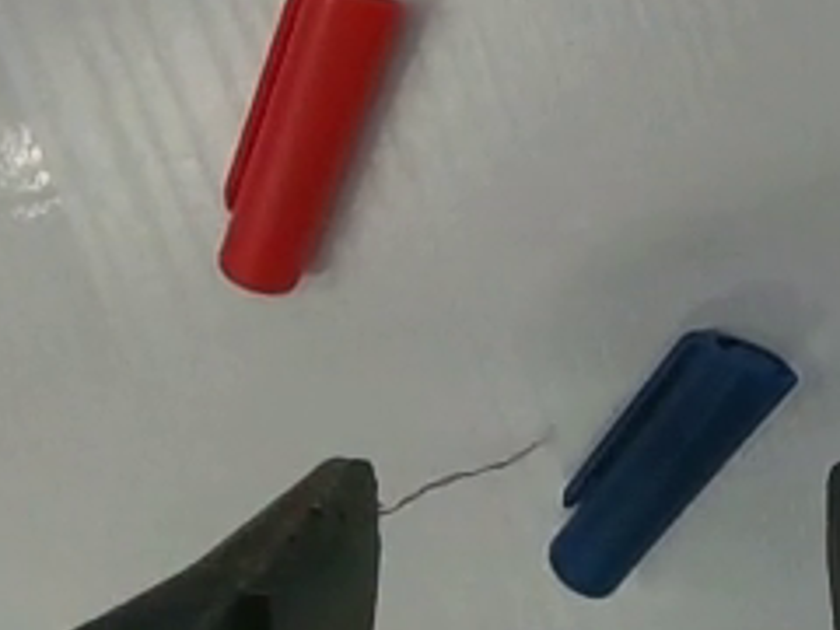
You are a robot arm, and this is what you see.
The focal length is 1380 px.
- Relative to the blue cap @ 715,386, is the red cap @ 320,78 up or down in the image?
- up
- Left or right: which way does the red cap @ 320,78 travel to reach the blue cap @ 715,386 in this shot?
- right
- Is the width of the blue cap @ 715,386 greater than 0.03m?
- no
